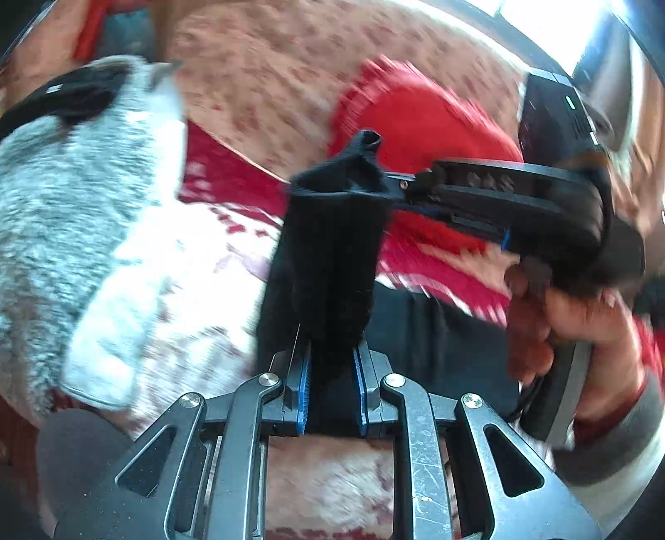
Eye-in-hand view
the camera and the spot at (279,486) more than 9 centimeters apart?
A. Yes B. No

A

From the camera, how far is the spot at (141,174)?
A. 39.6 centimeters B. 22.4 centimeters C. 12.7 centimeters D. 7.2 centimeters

B

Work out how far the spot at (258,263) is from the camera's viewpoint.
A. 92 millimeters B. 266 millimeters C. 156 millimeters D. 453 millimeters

B

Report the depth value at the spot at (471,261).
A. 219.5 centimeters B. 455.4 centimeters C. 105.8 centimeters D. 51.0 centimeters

D

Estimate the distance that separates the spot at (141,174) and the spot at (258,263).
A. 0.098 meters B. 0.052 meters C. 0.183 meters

C

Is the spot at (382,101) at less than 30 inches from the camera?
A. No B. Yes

B

